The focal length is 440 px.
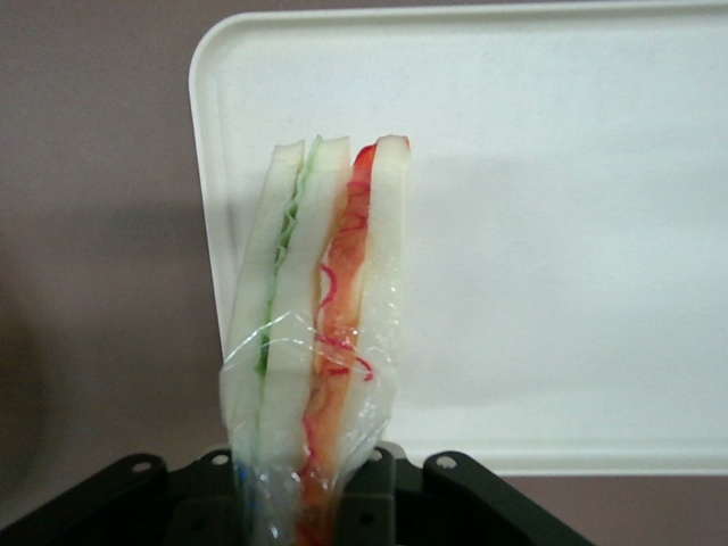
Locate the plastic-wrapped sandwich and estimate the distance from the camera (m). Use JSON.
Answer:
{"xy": [317, 330], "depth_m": 0.117}

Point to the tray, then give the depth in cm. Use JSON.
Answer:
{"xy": [568, 226], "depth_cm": 25.0}

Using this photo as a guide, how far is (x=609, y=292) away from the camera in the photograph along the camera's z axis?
26.0 cm

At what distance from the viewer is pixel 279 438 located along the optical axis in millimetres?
107

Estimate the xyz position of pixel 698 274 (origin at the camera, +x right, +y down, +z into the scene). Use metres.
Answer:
(0.193, -0.002, 0.255)

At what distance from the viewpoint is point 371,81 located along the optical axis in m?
0.23

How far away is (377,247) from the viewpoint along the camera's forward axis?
12.6cm

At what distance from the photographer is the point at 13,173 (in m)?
0.25

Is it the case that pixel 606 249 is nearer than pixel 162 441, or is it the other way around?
pixel 606 249

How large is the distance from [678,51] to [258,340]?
0.25 meters

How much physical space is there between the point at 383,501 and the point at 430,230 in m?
0.18

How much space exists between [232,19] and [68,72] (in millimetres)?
95

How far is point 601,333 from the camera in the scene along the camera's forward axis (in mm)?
267

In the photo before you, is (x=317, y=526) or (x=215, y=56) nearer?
(x=317, y=526)

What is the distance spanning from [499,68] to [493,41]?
14 mm

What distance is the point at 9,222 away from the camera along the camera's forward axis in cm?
26.2

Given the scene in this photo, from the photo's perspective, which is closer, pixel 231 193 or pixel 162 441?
pixel 231 193

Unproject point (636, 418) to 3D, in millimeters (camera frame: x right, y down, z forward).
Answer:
(173, 90, 282)

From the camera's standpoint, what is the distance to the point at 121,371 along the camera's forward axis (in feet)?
0.94
